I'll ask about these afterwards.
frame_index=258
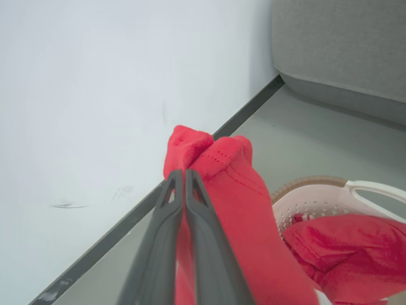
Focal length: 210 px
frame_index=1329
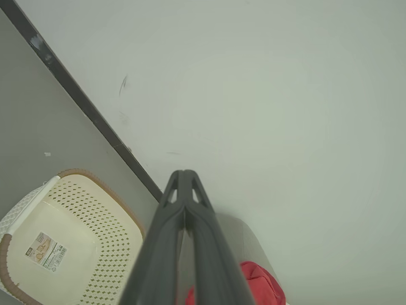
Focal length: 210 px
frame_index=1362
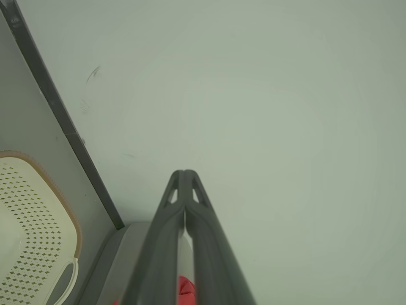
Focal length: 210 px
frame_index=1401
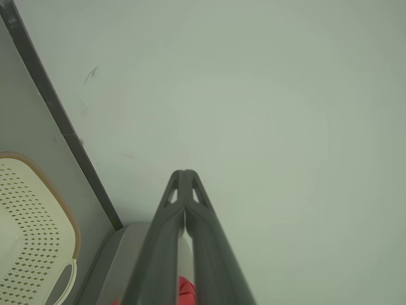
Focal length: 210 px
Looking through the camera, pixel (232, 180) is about 0.560 meters away.
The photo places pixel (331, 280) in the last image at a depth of 0.750 meters.
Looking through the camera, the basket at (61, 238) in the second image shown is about 0.456 meters away.
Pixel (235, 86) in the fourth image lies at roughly 0.437 meters from the camera.
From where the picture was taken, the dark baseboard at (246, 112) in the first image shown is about 0.592 meters away.
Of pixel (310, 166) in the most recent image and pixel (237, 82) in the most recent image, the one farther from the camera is pixel (310, 166) in the most recent image.
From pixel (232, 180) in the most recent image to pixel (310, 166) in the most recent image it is 0.194 meters.
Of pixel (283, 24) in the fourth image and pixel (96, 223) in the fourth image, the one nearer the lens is pixel (283, 24) in the fourth image.
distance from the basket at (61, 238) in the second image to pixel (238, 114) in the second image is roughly 0.519 meters
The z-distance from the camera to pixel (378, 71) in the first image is 0.342 meters.
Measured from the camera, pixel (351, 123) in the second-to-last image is 0.458 meters away.
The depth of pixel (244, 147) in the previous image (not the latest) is 0.508 meters.
